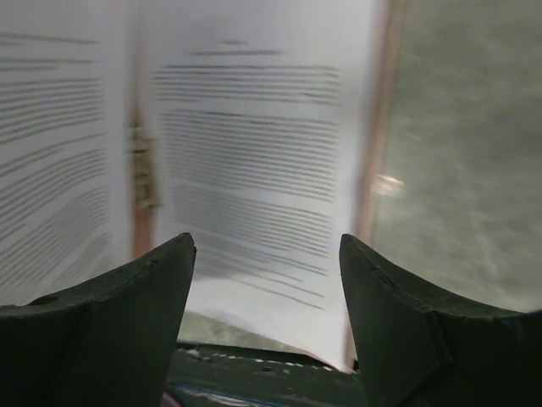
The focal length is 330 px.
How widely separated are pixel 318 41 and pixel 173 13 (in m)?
0.123

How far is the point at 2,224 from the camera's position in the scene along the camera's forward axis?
13.39 inches

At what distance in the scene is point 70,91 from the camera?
0.345 metres

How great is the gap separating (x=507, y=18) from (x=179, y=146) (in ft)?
0.811

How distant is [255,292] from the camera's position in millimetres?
318

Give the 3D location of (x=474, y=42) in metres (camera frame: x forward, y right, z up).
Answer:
(0.175, 0.104, 0.084)

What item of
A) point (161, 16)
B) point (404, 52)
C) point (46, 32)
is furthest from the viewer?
point (46, 32)

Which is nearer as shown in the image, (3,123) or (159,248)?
(159,248)

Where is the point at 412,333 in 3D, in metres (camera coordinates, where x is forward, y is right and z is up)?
(0.068, 0.028, -0.027)

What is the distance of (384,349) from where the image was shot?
0.281ft

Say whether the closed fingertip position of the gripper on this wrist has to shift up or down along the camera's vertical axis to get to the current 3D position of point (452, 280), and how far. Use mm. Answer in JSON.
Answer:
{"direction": "down", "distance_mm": 35}

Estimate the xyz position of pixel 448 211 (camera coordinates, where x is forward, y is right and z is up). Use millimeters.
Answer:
(210, 108, -6)

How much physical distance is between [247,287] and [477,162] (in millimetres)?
220

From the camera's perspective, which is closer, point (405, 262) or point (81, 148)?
point (405, 262)

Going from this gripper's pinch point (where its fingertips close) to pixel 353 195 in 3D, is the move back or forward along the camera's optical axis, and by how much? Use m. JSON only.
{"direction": "forward", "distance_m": 0.087}

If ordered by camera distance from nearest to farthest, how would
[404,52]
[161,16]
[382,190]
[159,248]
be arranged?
1. [159,248]
2. [404,52]
3. [382,190]
4. [161,16]

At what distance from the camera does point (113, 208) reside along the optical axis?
0.381 metres

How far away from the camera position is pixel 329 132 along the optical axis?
0.752ft

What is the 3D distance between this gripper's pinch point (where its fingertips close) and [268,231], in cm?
13.4

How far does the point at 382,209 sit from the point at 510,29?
0.398 feet

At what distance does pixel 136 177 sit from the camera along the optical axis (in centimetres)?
34.1

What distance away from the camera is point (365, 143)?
22.0cm

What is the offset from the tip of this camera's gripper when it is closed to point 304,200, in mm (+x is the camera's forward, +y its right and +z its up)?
(108, 26, 20)

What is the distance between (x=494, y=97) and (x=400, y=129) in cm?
5.1

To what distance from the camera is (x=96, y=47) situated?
0.305 meters

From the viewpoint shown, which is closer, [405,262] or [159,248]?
[159,248]

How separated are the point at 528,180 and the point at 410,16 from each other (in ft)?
0.370
